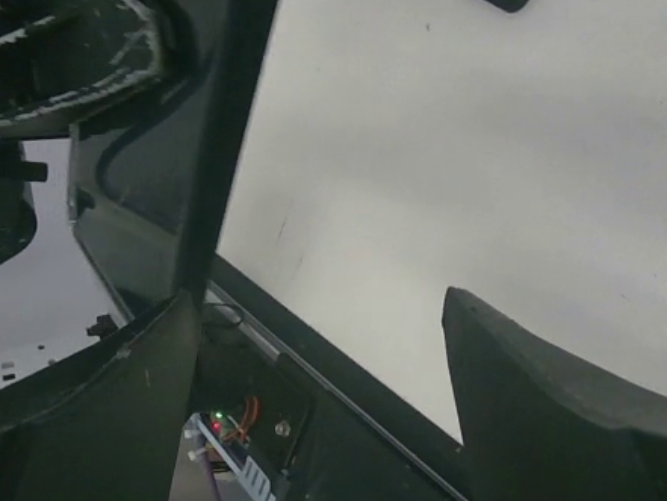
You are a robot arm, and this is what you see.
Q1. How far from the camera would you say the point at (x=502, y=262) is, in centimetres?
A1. 40.1 centimetres.

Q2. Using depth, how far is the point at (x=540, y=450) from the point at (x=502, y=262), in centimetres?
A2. 32.8 centimetres.

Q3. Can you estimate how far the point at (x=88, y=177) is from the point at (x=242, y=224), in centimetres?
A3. 42.9 centimetres.

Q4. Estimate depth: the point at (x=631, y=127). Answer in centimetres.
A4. 35.2 centimetres.

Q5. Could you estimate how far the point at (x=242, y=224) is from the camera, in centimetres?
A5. 62.2 centimetres.

